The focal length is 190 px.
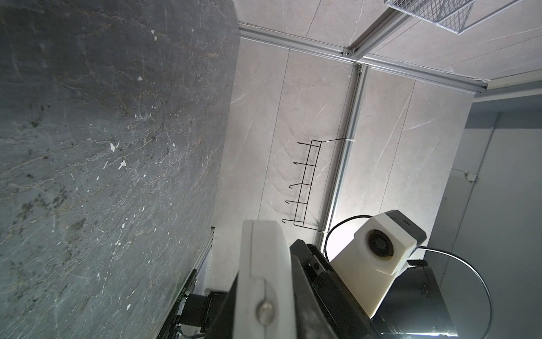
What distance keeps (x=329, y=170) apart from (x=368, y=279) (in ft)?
2.13

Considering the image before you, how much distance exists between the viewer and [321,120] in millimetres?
764

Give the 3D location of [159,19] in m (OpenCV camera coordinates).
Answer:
(-0.132, -0.157, 0.224)

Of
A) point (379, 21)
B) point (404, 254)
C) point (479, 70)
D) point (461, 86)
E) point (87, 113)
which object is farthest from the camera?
point (461, 86)

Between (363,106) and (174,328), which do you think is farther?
(363,106)

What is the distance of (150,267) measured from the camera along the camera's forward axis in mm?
314

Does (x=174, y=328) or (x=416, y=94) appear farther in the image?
(x=416, y=94)

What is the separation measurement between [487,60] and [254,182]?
855 millimetres

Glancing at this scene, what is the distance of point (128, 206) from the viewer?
0.753 feet

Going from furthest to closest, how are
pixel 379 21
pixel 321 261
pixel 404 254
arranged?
pixel 379 21 → pixel 321 261 → pixel 404 254

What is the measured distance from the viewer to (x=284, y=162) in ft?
2.59

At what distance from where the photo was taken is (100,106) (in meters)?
0.17

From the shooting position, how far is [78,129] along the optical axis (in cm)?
15.3

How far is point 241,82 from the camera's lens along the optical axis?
73.5 centimetres

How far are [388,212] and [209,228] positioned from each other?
0.67 meters

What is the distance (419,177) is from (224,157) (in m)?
0.83

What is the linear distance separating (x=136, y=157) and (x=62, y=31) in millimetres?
129

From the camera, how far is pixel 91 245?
0.612 ft

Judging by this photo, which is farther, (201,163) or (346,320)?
(201,163)

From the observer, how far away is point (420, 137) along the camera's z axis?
0.78m

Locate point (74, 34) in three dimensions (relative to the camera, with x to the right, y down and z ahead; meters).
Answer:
(-0.142, -0.085, 0.136)

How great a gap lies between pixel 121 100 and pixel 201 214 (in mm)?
428

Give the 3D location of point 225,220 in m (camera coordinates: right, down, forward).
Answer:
(-0.196, 0.240, 0.821)
